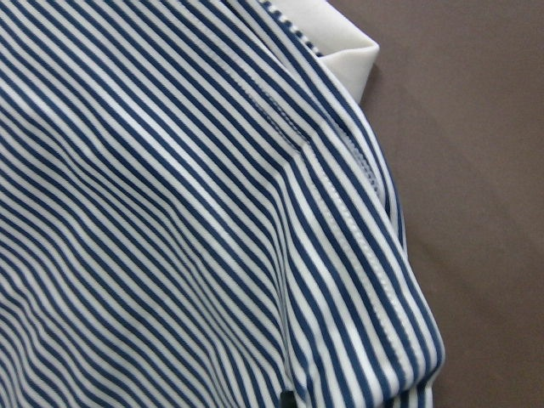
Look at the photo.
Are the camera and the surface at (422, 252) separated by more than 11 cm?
yes

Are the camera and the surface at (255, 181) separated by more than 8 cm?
yes

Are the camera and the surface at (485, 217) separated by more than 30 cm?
no

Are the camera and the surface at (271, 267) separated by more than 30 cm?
no

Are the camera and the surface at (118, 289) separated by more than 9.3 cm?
yes

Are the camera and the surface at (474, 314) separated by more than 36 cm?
no

